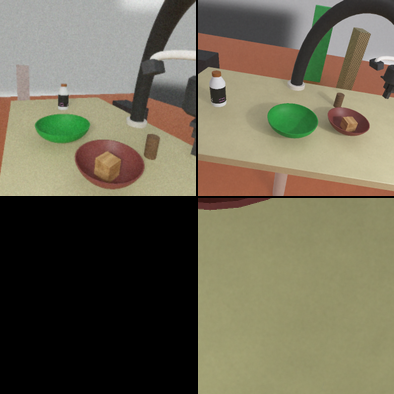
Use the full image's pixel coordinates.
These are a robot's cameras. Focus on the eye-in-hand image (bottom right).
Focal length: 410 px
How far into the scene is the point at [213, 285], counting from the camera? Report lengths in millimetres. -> 239 mm.
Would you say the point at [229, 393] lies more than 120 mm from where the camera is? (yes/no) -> Yes.
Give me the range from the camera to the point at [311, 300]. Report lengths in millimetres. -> 245 mm.
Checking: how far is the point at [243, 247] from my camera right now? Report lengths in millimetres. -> 234 mm.
